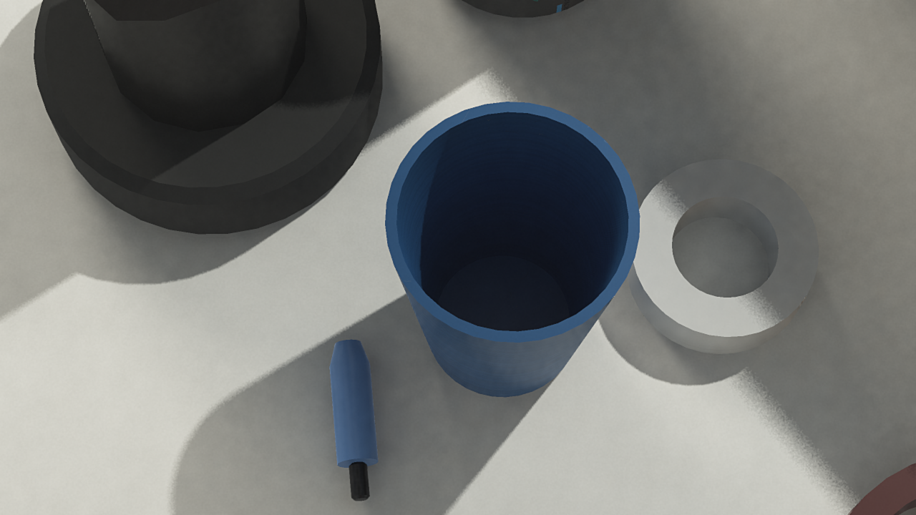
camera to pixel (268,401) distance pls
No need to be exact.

0.63 meters

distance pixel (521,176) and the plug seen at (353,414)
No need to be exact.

0.09 meters

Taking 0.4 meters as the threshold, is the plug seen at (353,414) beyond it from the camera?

yes

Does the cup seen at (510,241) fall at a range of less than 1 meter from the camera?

yes

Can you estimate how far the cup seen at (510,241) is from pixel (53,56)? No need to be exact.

0.15 meters

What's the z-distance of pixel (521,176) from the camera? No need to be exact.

0.59 meters

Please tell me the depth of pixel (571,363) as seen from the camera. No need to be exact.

0.63 meters

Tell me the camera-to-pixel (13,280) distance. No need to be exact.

0.64 meters

